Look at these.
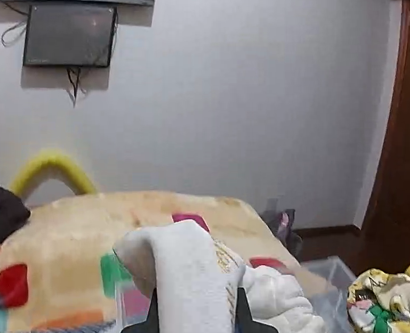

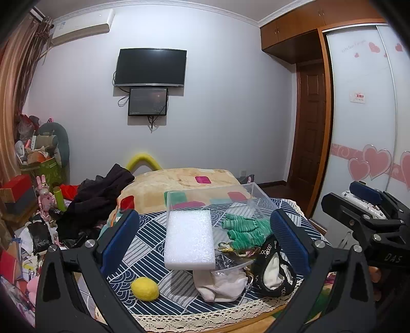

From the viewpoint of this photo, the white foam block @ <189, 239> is 0.23 meters away.
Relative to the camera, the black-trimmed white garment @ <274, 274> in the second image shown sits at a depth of 0.21 meters.
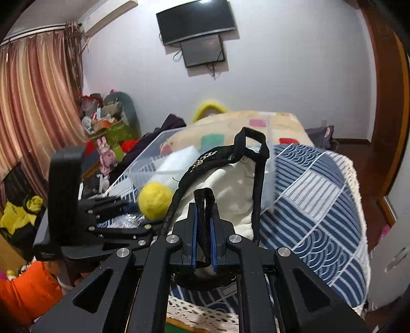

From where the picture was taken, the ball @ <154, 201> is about 0.18 meters away.
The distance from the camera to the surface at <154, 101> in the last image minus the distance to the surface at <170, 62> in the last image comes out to 0.29 meters.
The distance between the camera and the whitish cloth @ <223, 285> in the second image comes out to 0.20 meters.
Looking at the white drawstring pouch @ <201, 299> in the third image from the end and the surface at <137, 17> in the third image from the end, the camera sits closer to the white drawstring pouch @ <201, 299> in the third image from the end.
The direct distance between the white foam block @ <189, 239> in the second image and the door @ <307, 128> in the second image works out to 2.32 meters.
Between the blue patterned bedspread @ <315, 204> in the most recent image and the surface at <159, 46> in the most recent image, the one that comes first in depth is the blue patterned bedspread @ <315, 204> in the most recent image.
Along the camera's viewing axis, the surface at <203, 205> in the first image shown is 0.97 meters out.
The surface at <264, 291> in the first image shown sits 0.11 meters from the camera.
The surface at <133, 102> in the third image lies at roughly 1.69 meters from the camera.
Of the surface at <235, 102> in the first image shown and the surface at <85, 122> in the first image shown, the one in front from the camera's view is the surface at <85, 122> in the first image shown.
